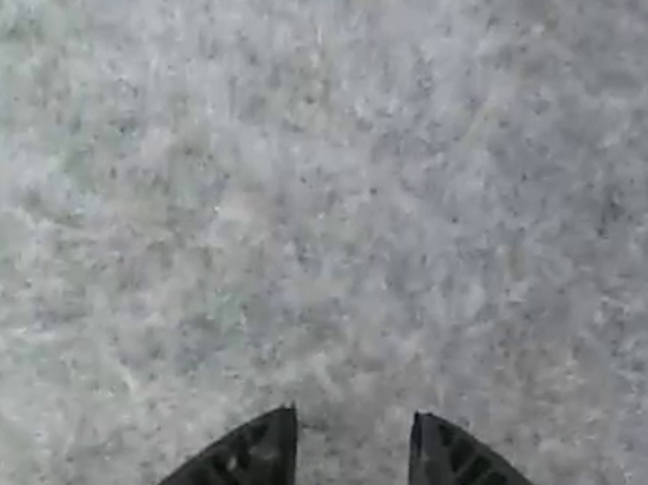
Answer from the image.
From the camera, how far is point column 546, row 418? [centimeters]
Around 13.8 cm
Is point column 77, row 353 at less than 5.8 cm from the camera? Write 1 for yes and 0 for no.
0
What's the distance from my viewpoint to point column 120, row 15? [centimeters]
Around 14.4 cm
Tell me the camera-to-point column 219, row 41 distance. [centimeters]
Around 14.4 cm
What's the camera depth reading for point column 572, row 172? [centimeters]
Around 14.3 cm
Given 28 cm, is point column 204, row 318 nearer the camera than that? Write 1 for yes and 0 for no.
1
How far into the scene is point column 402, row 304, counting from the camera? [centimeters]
Around 13.9 cm
